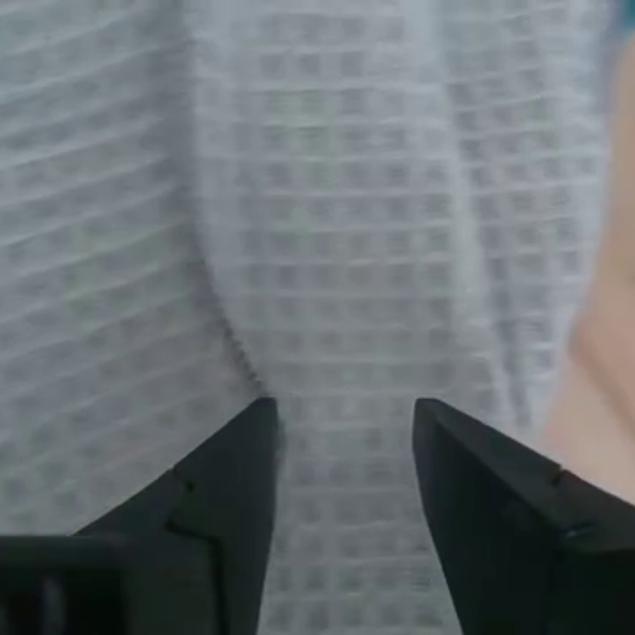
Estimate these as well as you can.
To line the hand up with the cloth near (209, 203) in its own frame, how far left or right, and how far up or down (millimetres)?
Move the gripper 27mm to the left and 37mm up.
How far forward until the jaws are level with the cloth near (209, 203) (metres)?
Around 0.022m forward.
